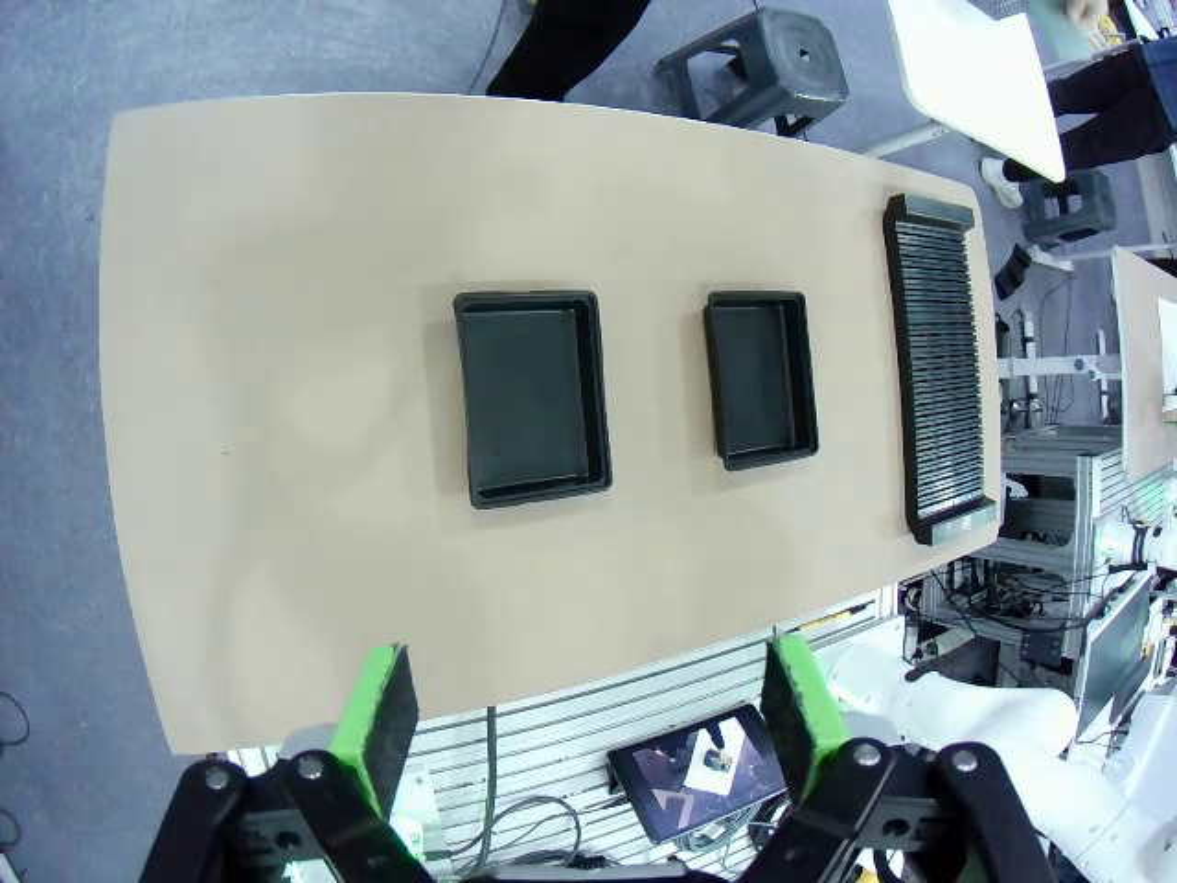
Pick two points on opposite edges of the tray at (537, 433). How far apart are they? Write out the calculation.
Actual size ~ 18.9 cm
Opposite edges: (525, 294), (541, 499)
Apparent size = sqrt((541 - 525)**2 + (499 - 294)**2) = 206 px
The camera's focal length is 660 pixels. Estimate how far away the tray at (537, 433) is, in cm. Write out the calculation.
Depth = focal length * actual size / apparent size = 660 * 18.9 / 206 = 60.6 cm
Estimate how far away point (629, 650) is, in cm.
68.4
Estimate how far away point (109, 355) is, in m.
0.46
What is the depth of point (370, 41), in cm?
130.5
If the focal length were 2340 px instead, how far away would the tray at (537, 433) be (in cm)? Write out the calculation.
Depth = focal length * actual size / apparent size = 2340 * 18.9 / 206 = 214.7 cm
